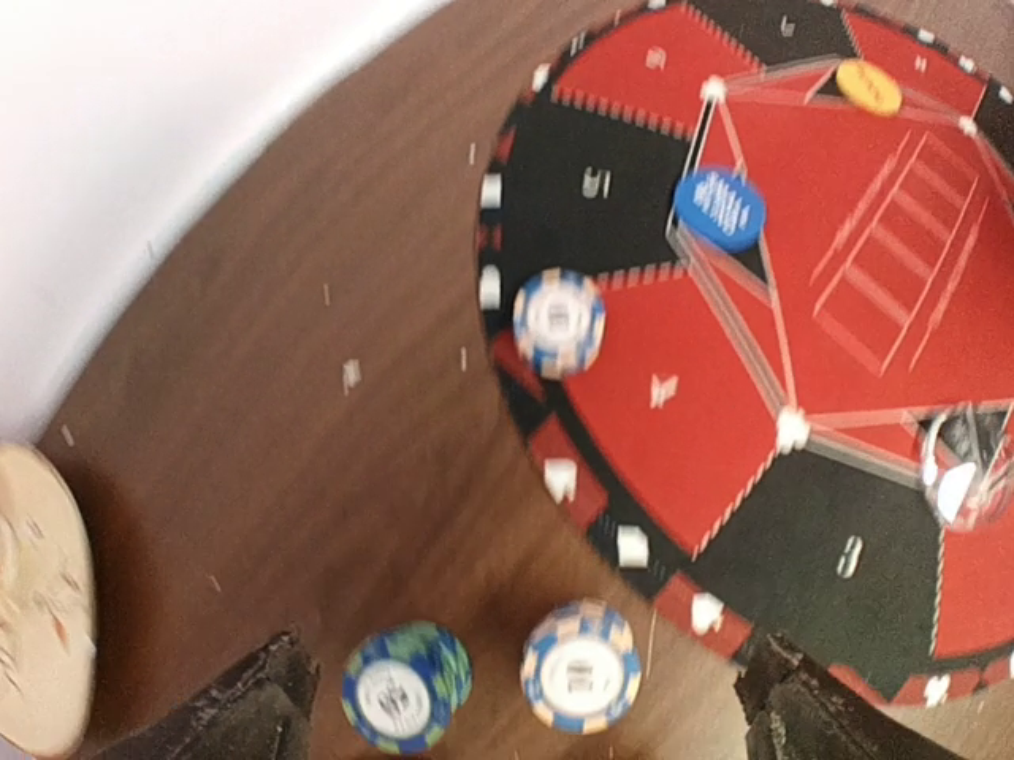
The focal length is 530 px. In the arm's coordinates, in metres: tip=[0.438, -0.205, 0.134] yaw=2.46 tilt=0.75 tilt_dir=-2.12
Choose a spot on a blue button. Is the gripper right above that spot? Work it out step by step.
Blue button: pixel (720, 206)
Where the gripper would land: (555, 626)
Offset right in the image ≈ 0.084 m
Offset up in the image ≈ 0.190 m
Image right, in the arm's axes = (cos(yaw), sin(yaw)) = (cos(2.46), sin(2.46)) = (-0.777, 0.630)
Image up, in the arm's axes = (-sin(yaw), cos(yaw)) = (-0.630, -0.777)
Move = offset right × image right + offset up × image up = 0.084 × (-0.777, 0.630) + 0.190 × (-0.630, -0.777) = (-0.185, -0.095) m
Goal = tip + move = (0.438, -0.205) + (-0.185, -0.095) = (0.253, -0.300) m
Distance to move = √((-0.185)² + (-0.095)²) = 0.208 m
Lined up (within 0.02 m)? 0.208 ≥ 0.02, so no
